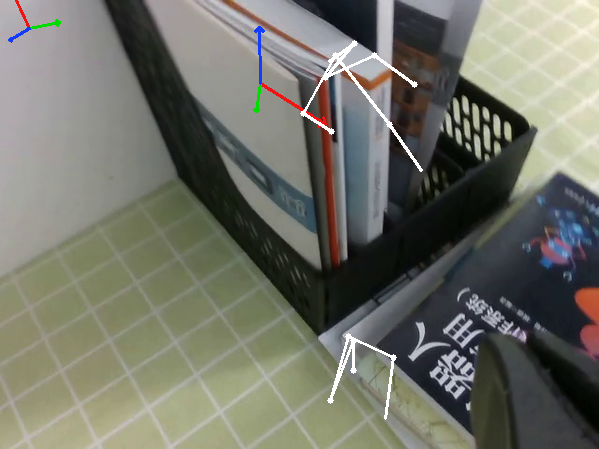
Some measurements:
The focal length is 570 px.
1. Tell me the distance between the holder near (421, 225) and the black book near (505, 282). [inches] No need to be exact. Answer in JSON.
{"estimate_in": 3}
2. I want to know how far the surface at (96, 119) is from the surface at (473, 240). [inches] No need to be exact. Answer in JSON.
{"estimate_in": 15}
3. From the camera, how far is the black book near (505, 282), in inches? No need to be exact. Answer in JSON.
{"estimate_in": 18}
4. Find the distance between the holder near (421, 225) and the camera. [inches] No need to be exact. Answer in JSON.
{"estimate_in": 19}
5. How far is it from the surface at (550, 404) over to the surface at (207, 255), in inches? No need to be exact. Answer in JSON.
{"estimate_in": 21}
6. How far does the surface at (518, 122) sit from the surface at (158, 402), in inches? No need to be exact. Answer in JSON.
{"estimate_in": 16}
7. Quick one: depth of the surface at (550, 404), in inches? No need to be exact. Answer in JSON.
{"estimate_in": 3}
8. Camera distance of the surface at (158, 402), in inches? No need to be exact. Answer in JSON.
{"estimate_in": 20}
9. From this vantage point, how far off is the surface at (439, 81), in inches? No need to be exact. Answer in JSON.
{"estimate_in": 17}
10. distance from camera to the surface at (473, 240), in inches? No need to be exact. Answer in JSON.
{"estimate_in": 21}
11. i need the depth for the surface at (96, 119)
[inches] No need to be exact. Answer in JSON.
{"estimate_in": 22}
